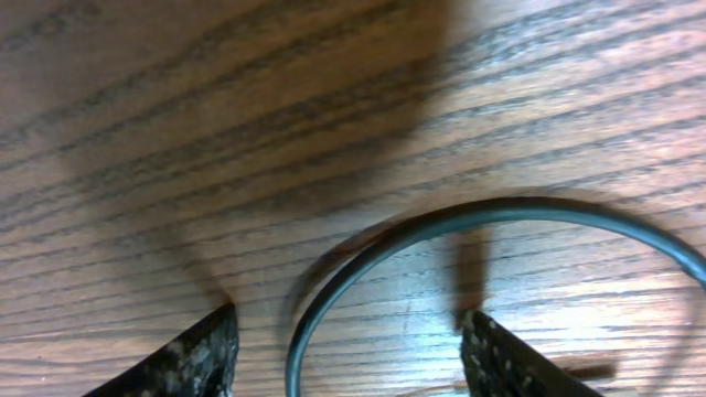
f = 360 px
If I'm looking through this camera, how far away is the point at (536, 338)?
Somewhere near 99 millimeters.
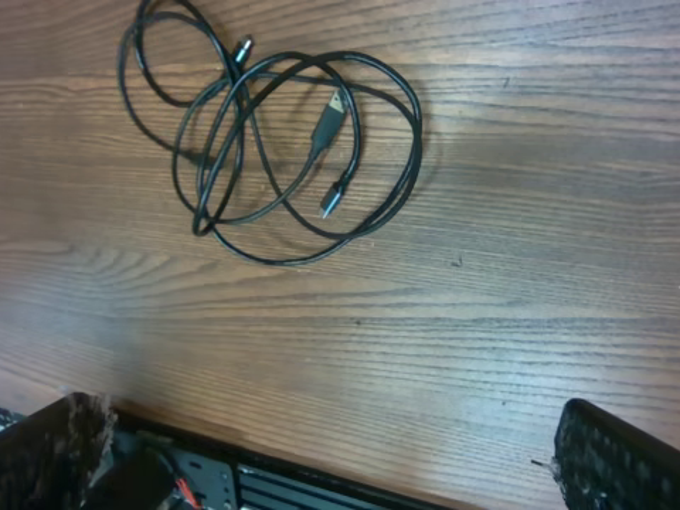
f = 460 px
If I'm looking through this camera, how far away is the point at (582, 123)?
Somewhere near 269 millimeters.
